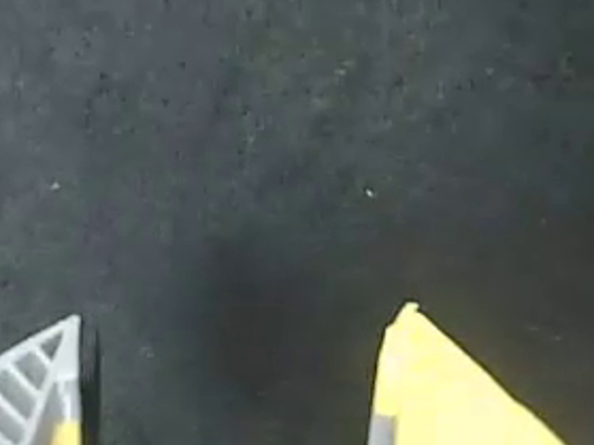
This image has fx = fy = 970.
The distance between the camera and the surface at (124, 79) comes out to fourteen centimetres.
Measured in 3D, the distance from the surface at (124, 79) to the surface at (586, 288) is eight centimetres.
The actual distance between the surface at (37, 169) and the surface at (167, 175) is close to two centimetres.
